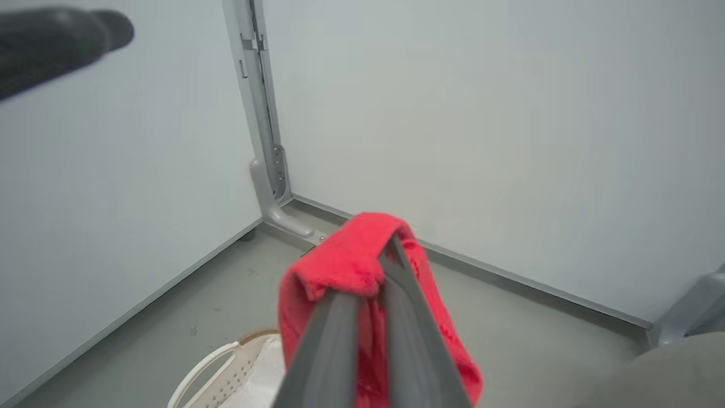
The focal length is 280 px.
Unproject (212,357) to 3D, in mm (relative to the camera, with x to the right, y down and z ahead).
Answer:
(-204, 212, 373)

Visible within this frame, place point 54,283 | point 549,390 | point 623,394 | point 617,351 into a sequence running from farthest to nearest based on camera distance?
1. point 617,351
2. point 549,390
3. point 54,283
4. point 623,394

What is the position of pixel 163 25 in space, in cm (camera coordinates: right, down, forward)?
(-31.5, -28.0, 42.6)

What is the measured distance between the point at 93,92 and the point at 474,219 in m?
0.688

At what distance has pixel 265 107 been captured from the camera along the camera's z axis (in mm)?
690

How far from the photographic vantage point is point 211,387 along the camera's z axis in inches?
14.89

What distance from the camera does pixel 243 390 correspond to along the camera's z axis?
1.400ft

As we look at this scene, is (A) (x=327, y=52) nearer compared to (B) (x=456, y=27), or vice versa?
(B) (x=456, y=27)

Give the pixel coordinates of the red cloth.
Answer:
(346,261)

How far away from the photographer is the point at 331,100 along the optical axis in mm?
626

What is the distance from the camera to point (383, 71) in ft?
1.763

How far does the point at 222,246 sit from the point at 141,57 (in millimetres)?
414

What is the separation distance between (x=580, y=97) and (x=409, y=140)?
29.1cm

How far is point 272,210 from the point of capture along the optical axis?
729 millimetres

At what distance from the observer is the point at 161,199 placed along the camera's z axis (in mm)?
509

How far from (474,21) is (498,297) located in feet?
1.897

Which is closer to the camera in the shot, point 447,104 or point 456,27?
point 456,27

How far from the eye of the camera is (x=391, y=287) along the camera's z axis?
0.250 ft
